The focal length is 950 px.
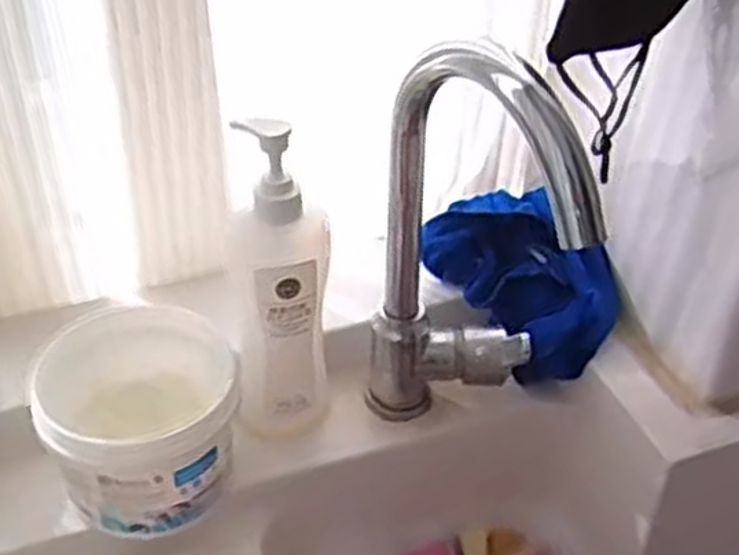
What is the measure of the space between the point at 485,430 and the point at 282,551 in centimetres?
19.3

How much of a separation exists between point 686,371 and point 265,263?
1.017 feet

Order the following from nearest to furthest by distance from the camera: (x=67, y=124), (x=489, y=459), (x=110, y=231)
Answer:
1. (x=67, y=124)
2. (x=110, y=231)
3. (x=489, y=459)

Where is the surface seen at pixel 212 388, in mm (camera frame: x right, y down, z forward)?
(-110, 77, 658)

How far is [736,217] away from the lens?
60.7 cm

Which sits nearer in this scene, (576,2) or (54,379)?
(576,2)

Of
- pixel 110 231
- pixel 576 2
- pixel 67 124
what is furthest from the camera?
pixel 110 231

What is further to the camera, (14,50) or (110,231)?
(110,231)

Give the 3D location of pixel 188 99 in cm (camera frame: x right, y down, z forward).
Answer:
(-12.5, -12.3, 65.2)

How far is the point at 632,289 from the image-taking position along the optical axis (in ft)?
2.376

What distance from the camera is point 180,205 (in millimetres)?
711

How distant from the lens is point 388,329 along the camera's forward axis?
67.0cm

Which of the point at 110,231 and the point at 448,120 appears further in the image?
the point at 448,120

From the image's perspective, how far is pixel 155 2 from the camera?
0.593 metres

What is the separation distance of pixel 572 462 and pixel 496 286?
5.91 inches

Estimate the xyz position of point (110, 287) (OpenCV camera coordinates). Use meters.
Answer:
(-0.205, 0.008, 0.743)

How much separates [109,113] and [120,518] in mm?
269

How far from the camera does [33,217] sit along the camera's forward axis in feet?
2.193

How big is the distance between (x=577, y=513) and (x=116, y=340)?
1.250 ft

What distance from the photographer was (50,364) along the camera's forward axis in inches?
25.15

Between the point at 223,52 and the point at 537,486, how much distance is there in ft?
1.417

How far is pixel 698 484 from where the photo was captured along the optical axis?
0.820m

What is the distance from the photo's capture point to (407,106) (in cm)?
55.5
